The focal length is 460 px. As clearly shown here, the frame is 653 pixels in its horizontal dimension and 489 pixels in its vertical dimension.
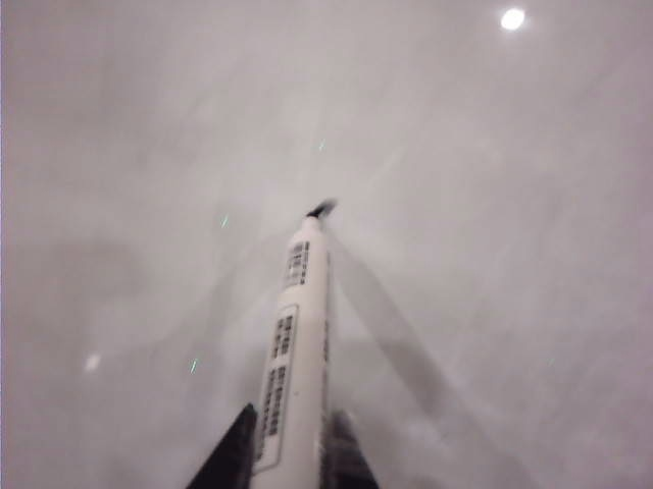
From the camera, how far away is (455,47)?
0.15m

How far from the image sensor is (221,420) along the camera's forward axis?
0.661 ft

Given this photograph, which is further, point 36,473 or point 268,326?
point 36,473

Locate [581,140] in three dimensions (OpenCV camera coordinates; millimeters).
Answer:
(80, -33, 151)

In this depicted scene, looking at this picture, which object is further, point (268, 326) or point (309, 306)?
point (268, 326)

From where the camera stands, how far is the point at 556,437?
0.553 ft

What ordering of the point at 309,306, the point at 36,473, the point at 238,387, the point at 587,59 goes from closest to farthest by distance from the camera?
the point at 309,306 < the point at 587,59 < the point at 238,387 < the point at 36,473

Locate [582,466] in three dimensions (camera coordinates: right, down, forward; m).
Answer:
(0.090, 0.081, 0.168)

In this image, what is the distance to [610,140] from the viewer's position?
14.9cm

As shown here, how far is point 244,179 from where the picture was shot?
0.588 feet

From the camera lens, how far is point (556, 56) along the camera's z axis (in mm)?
148

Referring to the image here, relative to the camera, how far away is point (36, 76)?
0.19 metres

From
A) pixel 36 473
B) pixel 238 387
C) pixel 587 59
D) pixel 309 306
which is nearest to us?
pixel 309 306

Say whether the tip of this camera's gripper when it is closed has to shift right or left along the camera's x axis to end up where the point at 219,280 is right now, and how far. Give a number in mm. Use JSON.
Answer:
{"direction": "left", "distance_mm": 37}

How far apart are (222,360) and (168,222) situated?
0.06m

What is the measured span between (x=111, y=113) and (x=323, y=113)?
0.289ft

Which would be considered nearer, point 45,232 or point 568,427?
point 568,427

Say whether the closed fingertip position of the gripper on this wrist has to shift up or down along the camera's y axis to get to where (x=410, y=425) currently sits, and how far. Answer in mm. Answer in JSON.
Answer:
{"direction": "down", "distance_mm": 34}

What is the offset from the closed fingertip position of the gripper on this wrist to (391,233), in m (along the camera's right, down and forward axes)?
(0.031, -0.041, 0.074)

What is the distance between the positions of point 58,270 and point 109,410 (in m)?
0.07

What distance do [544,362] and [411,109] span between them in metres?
0.10

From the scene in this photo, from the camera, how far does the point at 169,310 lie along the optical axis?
0.20m

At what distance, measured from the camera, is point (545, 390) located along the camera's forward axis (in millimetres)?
167

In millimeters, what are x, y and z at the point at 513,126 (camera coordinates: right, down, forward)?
(60, -39, 155)

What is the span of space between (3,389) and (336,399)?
17.0cm

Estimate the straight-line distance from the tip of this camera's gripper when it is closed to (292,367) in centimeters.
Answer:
1.2
